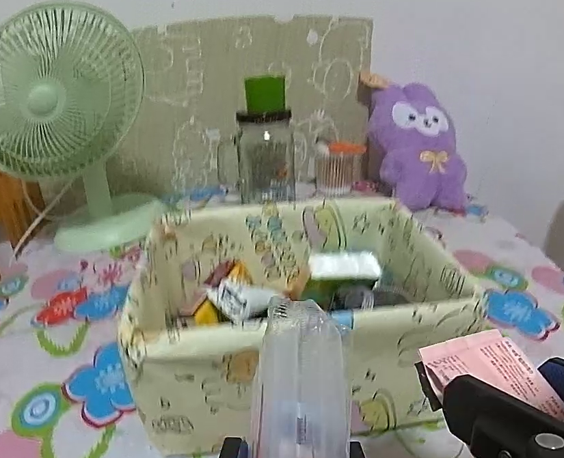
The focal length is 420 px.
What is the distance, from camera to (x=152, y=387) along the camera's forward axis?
0.186m

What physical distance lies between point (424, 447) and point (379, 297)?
0.336ft

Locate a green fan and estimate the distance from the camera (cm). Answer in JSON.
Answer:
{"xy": [55, 97], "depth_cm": 38.3}

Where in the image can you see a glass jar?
[264,155]

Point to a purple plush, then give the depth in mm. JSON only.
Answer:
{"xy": [421, 145], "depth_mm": 571}

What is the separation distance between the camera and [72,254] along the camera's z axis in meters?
0.499

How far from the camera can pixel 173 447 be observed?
0.214 metres

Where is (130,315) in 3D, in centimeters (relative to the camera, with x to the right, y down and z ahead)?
(-7.7, 4.1, 20.1)

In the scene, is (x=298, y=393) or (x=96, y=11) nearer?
(x=298, y=393)

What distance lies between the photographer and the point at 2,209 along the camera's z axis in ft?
1.948

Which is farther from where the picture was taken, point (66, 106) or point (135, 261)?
point (135, 261)

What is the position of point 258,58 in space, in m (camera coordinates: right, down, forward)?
(-0.035, -0.270, 0.618)

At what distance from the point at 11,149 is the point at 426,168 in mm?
523

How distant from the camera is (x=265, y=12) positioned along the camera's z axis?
23.20 inches

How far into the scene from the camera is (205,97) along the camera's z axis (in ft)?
2.070

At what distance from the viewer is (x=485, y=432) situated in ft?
0.281

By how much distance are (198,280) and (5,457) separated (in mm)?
205

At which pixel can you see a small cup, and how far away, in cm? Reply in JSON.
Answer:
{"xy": [341, 166], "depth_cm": 61.3}

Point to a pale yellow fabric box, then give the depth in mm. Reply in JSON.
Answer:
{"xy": [189, 404], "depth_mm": 195}

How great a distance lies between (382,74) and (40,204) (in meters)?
0.594

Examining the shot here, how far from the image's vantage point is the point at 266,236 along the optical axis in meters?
0.325

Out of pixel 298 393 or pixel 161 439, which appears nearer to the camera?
pixel 298 393
